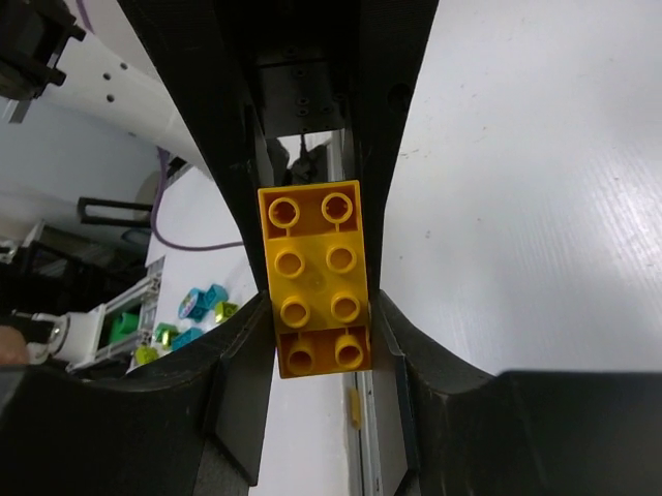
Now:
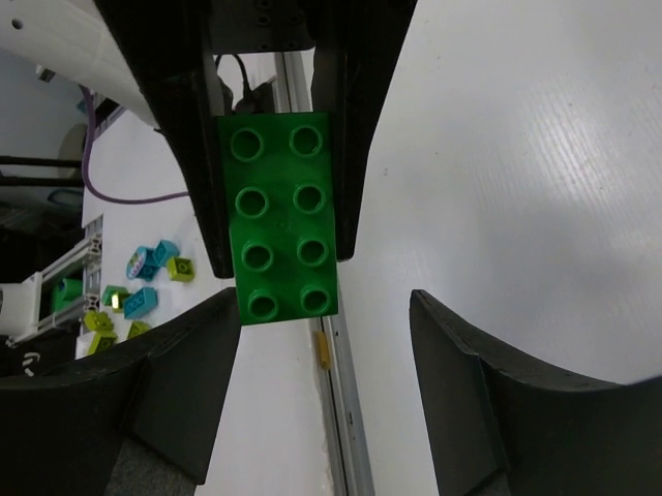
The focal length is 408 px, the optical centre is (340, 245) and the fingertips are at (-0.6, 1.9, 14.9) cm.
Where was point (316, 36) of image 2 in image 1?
[341, 118]
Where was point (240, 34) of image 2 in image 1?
[286, 122]
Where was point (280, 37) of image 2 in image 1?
[318, 122]
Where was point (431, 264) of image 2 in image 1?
[468, 326]
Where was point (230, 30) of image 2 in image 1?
[278, 119]
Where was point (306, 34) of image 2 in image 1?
[339, 118]
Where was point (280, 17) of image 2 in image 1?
[316, 108]
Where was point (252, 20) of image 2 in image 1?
[294, 112]
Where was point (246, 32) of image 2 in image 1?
[290, 120]
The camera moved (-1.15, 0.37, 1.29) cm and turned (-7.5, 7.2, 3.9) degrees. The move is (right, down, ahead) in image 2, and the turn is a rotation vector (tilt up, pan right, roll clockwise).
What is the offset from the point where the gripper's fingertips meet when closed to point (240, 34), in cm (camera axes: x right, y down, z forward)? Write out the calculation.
Match in image 1: (286, 122)
Lens distortion: small
Without the rotation = (286, 122) rotated by (7.5, -7.2, -3.9) degrees = (218, 63)
Parallax in y = 63 − 34 = 29 px
Pixels from centre = 63 − 245 = -182 px
Depth = (focal length × move down − pixels from centre × move ahead) ÷ parallax = (408 × 0.37 − (-182) × 1.29) ÷ 29 = (150.96 − (-234.78)) ÷ 29 = 385.74 ÷ 29 = 13.3 cm
Right of the camera = (x − centre x) × depth ÷ focal length = (240 − 340) × 13.3 ÷ 408 = -3.3 cm
Down from the camera = (y − centre y) × depth ÷ focal length = (34 − 245) × 13.3 ÷ 408 = -6.9 cm
From the fingertips = (right, down, depth) − fingertips = (-3.3, -6.9, 13.3) − (-0.6, 1.9, 14.9) = (-2.7, -8.8, -1.6) cm
Between the fingers? no
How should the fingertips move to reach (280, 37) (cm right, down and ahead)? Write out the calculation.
Match in image 1: (318, 122)
Lens distortion: small
Without the rotation = (318, 122) rotated by (7.5, -7.2, -3.9) degrees = (253, 62)
Parallax in x = 253 − 280 = -27 px
Pixels from centre = 253 − 340 = -87 px
Depth = (focal length × move right − pixels from centre × move ahead) ÷ parallax = (408 × (-1.15) − (-87) × 1.29) ÷ (-27) = (-469.2 − (-112.23)) ÷ (-27) = -356.97 ÷ (-27) = 13.2 cm
Right of the camera = (x − centre x) × depth ÷ focal length = (280 − 340) × 13.2 ÷ 408 = -1.9 cm
Down from the camera = (y − centre y) × depth ÷ focal length = (37 − 245) × 13.2 ÷ 408 = -6.7 cm
From the fingertips = (right, down, depth) − fingertips = (-1.9, -6.7, 13.2) − (-0.6, 1.9, 14.9) = (-1.3, -8.6, -1.7) cm
Between the fingers? no
